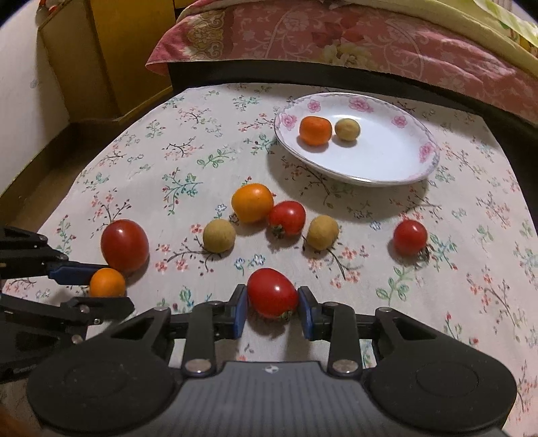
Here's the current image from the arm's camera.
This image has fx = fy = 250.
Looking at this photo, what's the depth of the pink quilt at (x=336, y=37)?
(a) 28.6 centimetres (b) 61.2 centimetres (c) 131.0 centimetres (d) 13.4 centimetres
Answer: a
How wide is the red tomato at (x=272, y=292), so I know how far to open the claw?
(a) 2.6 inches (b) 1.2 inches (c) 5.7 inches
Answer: b
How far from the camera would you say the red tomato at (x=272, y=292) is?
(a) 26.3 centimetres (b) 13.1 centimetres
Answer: b
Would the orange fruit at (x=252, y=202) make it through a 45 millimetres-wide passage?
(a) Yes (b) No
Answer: a
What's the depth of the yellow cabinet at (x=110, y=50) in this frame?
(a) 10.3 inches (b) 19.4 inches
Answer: b
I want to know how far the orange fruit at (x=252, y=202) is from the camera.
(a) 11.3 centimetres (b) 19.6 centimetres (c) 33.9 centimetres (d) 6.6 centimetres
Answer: b
